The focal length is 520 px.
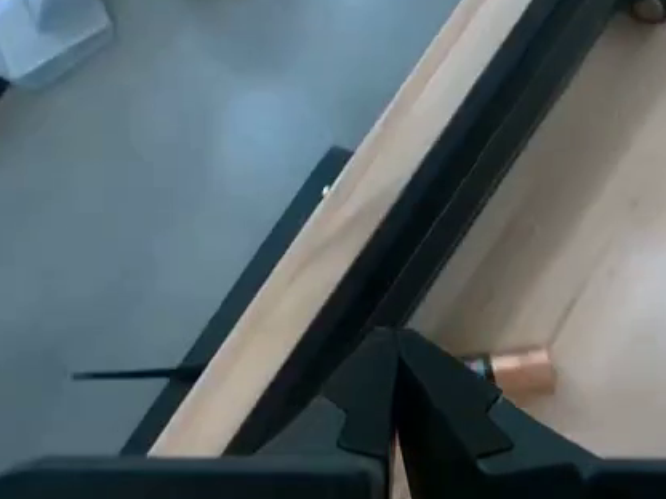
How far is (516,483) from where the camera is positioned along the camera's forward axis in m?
0.046

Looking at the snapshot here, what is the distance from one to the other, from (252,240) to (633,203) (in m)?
1.007

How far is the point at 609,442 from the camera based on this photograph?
13.5 cm

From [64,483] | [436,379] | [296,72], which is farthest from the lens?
[296,72]

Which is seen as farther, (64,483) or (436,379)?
(436,379)

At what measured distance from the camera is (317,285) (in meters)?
0.162

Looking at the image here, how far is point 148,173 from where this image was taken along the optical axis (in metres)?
1.217

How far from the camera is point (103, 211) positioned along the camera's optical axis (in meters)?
1.226

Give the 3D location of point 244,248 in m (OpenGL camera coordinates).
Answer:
(-0.189, 0.001, -1.120)

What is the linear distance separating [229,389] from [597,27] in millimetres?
156

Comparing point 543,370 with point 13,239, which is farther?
point 13,239

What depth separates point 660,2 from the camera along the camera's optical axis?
5.85 inches

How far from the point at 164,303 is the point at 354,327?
1.070 m

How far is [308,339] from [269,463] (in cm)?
10.9

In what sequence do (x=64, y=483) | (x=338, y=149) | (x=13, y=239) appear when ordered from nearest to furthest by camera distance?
(x=64, y=483)
(x=338, y=149)
(x=13, y=239)

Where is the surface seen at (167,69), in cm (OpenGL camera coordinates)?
(-39.3, 42.8, -125.9)

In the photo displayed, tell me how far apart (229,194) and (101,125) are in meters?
0.395

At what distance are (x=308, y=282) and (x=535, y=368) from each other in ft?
0.234

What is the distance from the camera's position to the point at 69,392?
3.777 feet

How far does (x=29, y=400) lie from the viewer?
3.845ft

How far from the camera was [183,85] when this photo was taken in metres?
1.240

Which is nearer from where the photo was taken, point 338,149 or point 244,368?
point 244,368

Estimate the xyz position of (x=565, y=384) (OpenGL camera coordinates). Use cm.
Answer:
(6.5, -3.8, -14.0)
